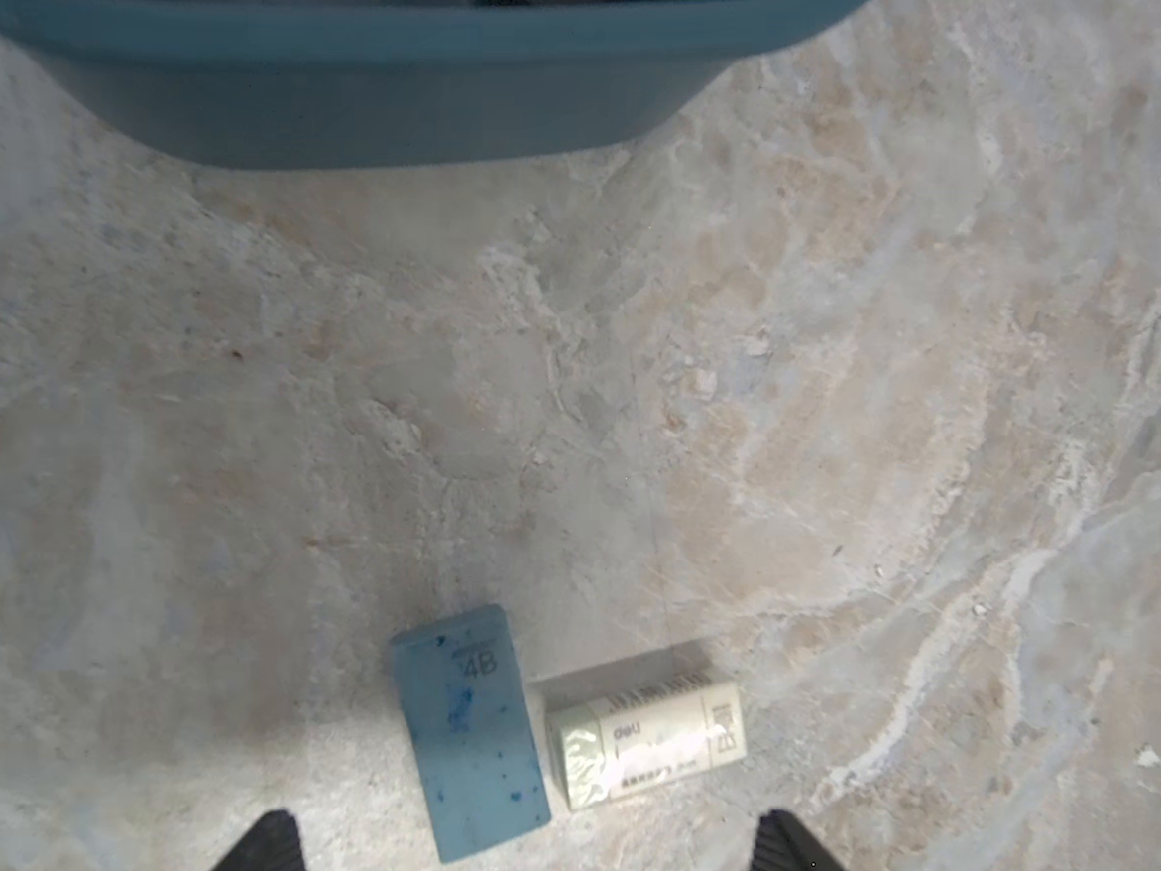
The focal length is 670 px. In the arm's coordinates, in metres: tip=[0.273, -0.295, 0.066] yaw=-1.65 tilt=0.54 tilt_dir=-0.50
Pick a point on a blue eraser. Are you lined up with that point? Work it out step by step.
Blue eraser: at (468, 729)
Going straight down, the gripper lands at: (482, 722)
Offset right in the picture ≈ -0.003 m
Offset up in the picture ≈ -0.001 m
Picture right, in the arm's axes = (cos(yaw), sin(yaw)) = (cos(-1.65), sin(-1.65)) = (-0.079, -0.997)
Picture up, in the arm's axes = (-sin(yaw), cos(yaw)) = (0.997, -0.079)
Move = offset right * picture right + offset up * picture up = -0.003 * (-0.079, -0.997) + (-0.001) * (0.997, -0.079) = (-0.001, 0.003) m
Goal = tip + move = (0.273, -0.295) + (-0.001, 0.003) = (0.272, -0.292) m
Length of the move = sqrt((-0.001)^2 + 0.003^2) = 0.003 m
Lined up (within 0.02 m)? 0.003 < 0.02, so yes
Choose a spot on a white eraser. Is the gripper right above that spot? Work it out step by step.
White eraser: at (645, 729)
Going straight down, the gripper lands at: (482, 722)
Offset right in the picture ≈ 0.035 m
Offset up in the picture ≈ -0.004 m
Picture right, in the arm's axes = (cos(yaw), sin(yaw)) = (cos(-1.65), sin(-1.65)) = (-0.079, -0.997)
Picture up, in the arm's axes = (-sin(yaw), cos(yaw)) = (0.997, -0.079)
Move = offset right * picture right + offset up * picture up = 0.035 * (-0.079, -0.997) + (-0.004) * (0.997, -0.079) = (-0.007, -0.035) m
Goal = tip + move = (0.273, -0.295) + (-0.007, -0.035) = (0.266, -0.330) m
Length of the move = sqrt((-0.007)^2 + (-0.035)^2) = 0.036 m
Lined up (within 0.02 m)? 0.036 >= 0.02, so no
